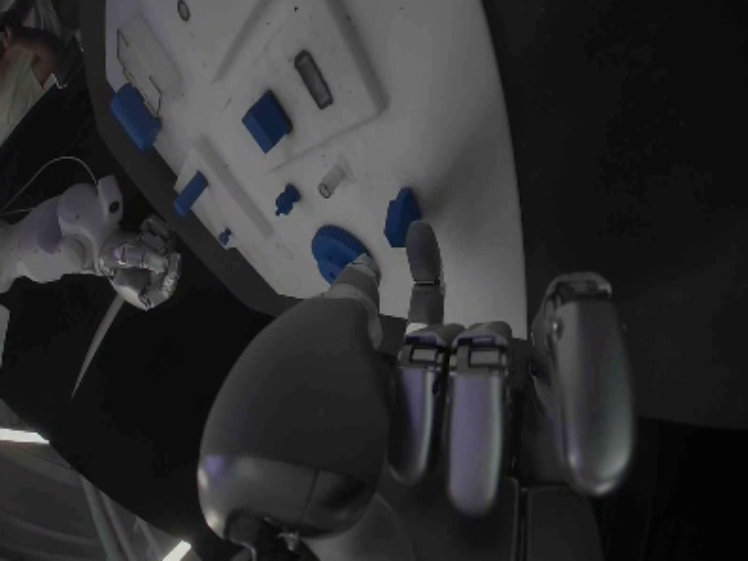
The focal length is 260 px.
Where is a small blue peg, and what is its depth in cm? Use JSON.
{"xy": [401, 214], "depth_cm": 12.5}
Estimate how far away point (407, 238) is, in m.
0.122
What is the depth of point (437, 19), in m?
0.069
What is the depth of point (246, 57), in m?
0.109
